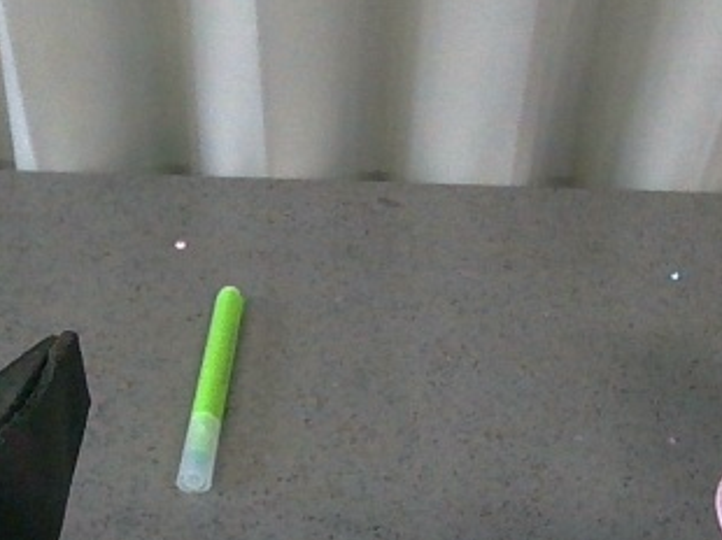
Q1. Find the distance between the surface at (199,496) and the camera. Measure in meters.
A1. Roughly 0.434 meters.

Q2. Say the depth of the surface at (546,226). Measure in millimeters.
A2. It's about 623 millimeters away.

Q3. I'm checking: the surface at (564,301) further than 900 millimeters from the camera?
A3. no

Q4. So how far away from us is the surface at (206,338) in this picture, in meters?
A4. Roughly 0.519 meters from the viewpoint.

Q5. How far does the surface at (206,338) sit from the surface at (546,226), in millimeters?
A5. I get 243 millimeters.

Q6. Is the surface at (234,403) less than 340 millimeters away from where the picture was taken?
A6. no

